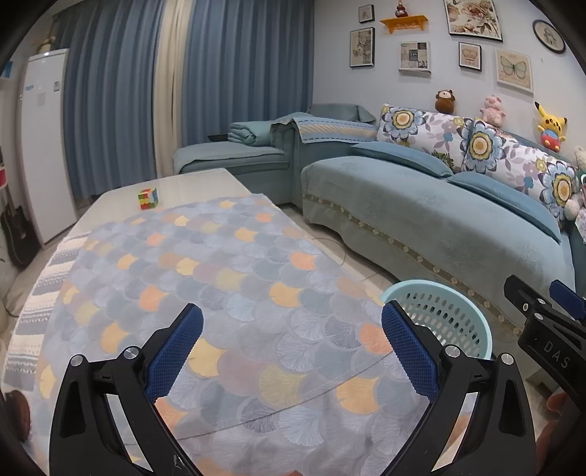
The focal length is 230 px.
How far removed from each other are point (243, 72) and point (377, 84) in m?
1.326

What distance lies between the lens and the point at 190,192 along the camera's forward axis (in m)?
0.750

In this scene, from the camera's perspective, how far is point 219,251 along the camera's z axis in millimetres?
410

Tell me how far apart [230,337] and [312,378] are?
109 mm

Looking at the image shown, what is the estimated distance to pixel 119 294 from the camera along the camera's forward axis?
0.933 ft

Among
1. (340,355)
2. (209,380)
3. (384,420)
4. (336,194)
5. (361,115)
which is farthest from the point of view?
(361,115)

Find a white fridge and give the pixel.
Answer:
(40, 147)

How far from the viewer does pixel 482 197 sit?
2.359ft

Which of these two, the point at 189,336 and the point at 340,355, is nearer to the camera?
the point at 189,336

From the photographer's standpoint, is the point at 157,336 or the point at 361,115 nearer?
the point at 157,336

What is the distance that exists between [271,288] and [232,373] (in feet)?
0.486

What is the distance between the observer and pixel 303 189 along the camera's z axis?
1334mm

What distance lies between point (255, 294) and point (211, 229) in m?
0.232

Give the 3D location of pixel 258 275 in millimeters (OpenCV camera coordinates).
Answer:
(-56, 53, 355)

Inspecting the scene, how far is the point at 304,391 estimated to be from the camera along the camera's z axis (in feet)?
0.626

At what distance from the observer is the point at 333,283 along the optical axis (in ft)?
1.124

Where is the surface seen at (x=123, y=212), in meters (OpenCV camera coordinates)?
(-0.567, -0.100, 0.591)

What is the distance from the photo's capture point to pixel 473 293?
585mm
